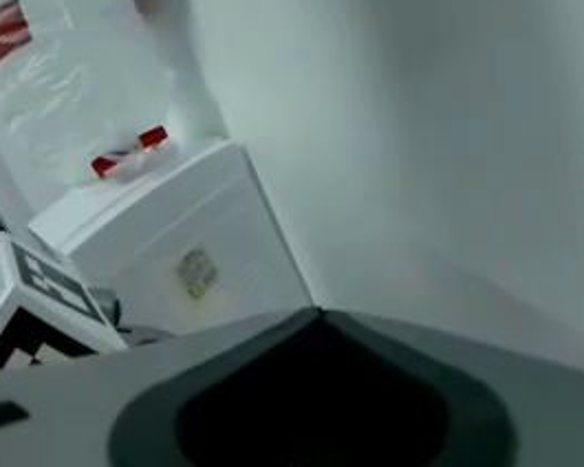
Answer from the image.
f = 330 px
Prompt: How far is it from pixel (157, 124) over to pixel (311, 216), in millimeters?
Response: 249 mm

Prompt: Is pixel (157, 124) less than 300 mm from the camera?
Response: nope

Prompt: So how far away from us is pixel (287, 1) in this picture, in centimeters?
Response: 28.9 cm

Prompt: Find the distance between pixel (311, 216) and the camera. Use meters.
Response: 0.490 m

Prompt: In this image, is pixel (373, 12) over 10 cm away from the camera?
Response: yep

